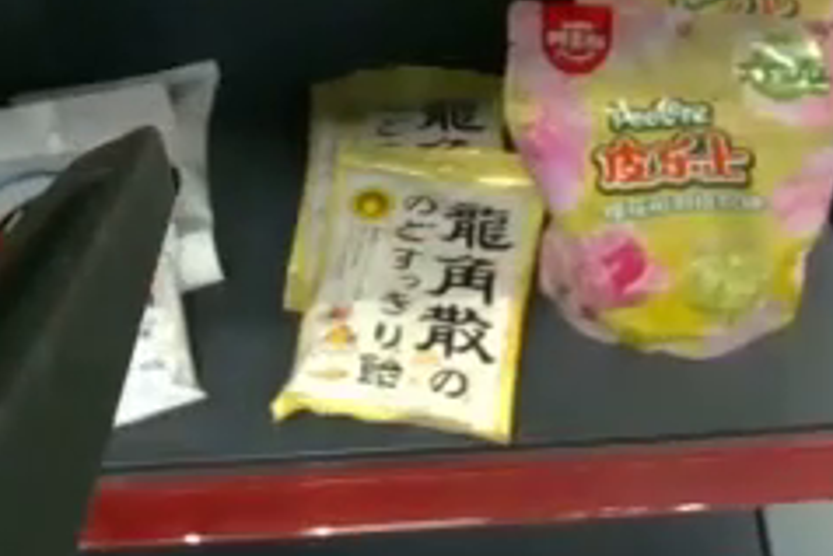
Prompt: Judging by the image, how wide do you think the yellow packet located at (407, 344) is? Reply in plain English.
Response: I'd put it at 0.121 meters.

